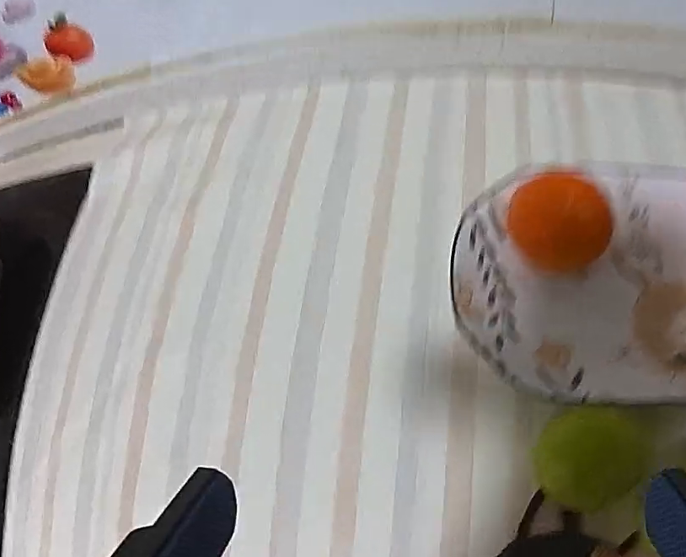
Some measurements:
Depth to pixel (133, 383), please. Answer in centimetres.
35.8 centimetres
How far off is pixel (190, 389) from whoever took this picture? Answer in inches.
13.5 inches
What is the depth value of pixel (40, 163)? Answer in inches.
20.8 inches
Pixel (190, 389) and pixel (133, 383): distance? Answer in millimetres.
54 millimetres
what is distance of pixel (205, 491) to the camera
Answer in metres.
0.097 metres
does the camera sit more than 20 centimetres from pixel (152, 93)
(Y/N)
Y
